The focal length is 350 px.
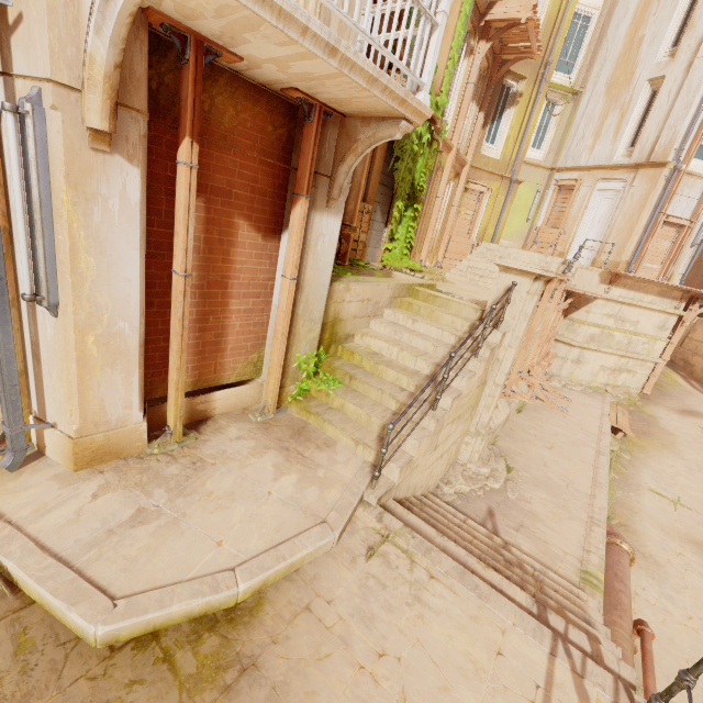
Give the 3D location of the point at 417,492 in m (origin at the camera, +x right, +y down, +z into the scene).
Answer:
(1.17, 2.48, 6.18)

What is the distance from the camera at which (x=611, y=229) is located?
16.6 metres

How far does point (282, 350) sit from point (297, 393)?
1.04 meters

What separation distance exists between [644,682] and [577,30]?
25.7 m

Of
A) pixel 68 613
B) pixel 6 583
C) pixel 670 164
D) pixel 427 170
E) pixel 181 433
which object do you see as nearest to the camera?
pixel 68 613

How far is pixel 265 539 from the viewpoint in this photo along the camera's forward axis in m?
3.55

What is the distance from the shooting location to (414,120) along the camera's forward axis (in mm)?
4074

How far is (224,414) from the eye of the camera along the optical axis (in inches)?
213

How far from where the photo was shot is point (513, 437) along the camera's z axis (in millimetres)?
10062

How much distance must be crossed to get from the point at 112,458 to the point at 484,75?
1803cm

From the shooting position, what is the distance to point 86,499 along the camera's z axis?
11.6 feet

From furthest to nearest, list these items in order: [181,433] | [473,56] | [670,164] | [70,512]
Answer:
[670,164] > [473,56] > [181,433] > [70,512]

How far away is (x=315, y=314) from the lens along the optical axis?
5.68 m

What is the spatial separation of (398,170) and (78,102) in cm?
924

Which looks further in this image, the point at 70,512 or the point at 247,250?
the point at 247,250

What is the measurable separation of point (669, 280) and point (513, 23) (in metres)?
13.0

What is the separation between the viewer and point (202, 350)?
4.88m

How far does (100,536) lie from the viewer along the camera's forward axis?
322cm

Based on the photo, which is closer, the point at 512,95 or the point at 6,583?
the point at 6,583

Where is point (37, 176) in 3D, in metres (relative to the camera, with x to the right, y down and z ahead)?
(-2.52, -1.41, 2.83)

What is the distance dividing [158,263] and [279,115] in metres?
2.37

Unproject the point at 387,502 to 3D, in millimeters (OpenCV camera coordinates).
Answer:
(495, 2093, 4871)

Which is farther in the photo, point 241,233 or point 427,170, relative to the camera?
point 427,170
